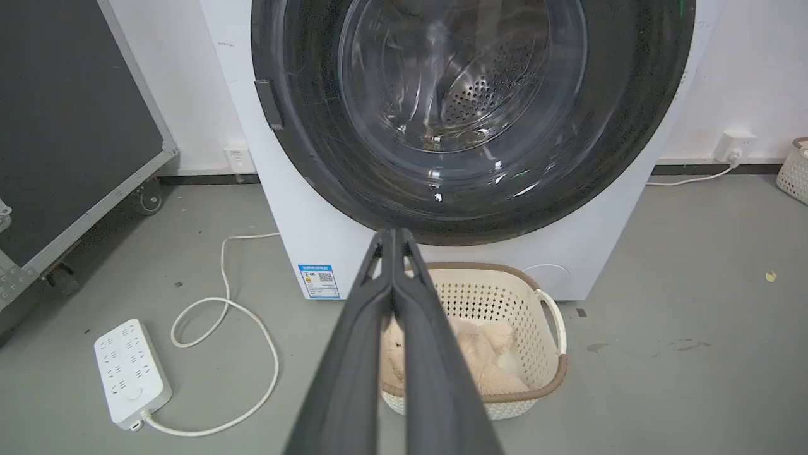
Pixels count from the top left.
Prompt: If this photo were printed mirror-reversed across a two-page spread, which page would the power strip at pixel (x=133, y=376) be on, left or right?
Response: Right

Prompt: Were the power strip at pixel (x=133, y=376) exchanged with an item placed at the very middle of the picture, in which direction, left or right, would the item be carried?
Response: Left

